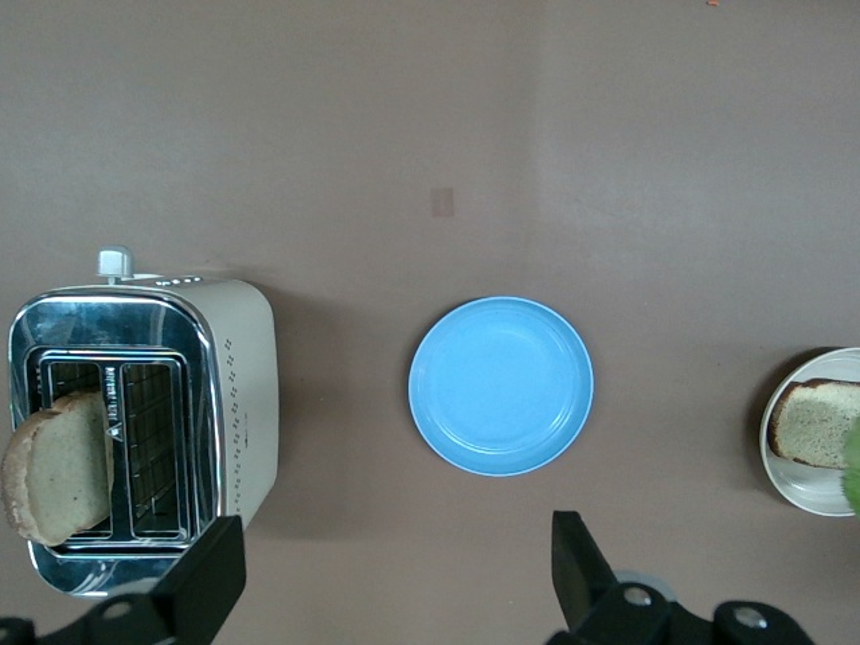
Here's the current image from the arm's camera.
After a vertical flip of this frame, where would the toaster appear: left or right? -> left
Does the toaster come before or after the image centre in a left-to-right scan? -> before
